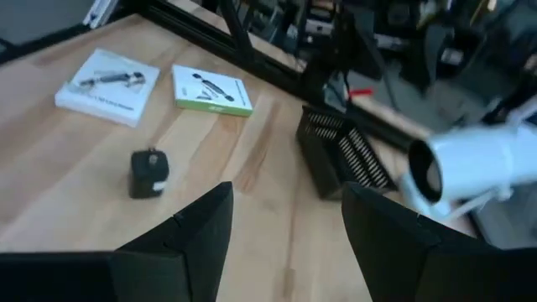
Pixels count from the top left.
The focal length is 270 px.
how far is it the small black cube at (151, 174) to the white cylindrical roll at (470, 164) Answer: about 410 mm
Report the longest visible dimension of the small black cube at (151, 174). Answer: about 48 mm
